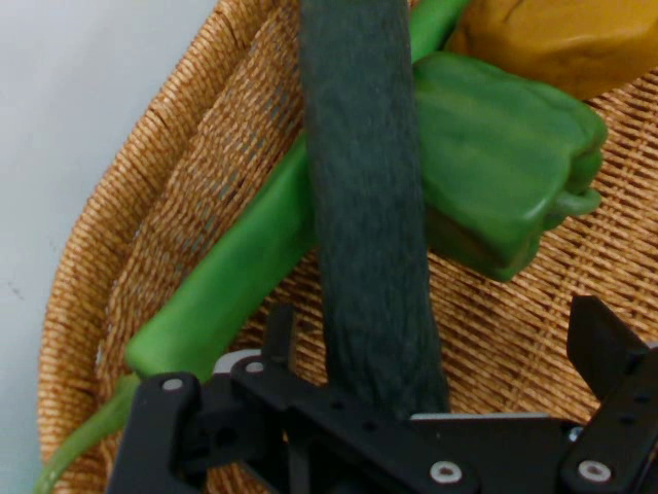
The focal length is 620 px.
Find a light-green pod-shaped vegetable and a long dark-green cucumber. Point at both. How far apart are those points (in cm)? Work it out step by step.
Light-green pod-shaped vegetable: at (222, 298), depth ≈ 22.3 cm
Long dark-green cucumber: at (365, 206), depth ≈ 18.8 cm
Offset across the image ≈ 5.8 cm
Depth offset = 22.3 - 18.8 = 3.5 cm
Distance = sqrt(offset across the image^2 + depth offset^2) = sqrt(5.8^2 + 3.5^2) = 6.8 cm
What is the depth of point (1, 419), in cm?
37.6
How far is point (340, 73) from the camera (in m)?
0.196
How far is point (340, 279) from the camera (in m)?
0.187
